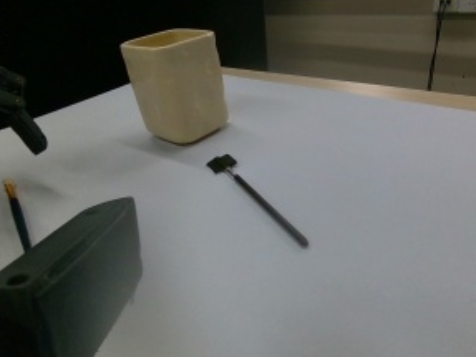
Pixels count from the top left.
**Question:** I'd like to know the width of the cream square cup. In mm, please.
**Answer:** I'd say 98 mm.

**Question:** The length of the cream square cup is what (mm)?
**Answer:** About 137 mm.

